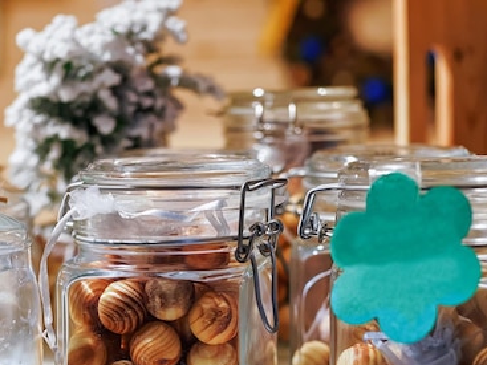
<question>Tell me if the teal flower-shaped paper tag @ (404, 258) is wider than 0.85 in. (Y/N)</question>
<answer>Y</answer>
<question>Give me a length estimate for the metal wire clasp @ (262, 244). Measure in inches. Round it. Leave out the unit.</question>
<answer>2</answer>
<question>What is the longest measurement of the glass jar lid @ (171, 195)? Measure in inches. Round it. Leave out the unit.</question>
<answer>3</answer>
